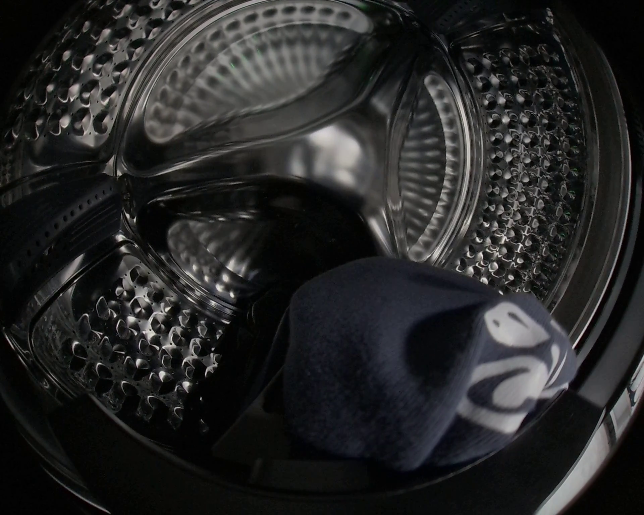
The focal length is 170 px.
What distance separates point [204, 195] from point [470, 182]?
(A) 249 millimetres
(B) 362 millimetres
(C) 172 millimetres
B
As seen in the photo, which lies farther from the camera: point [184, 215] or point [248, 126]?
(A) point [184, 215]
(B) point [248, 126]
A
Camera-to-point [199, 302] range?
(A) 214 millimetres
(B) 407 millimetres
A
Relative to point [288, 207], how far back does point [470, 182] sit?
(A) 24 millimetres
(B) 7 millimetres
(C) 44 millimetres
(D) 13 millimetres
C
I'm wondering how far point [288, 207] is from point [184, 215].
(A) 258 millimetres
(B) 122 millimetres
B
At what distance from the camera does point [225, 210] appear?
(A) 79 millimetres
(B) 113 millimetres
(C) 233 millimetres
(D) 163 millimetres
D
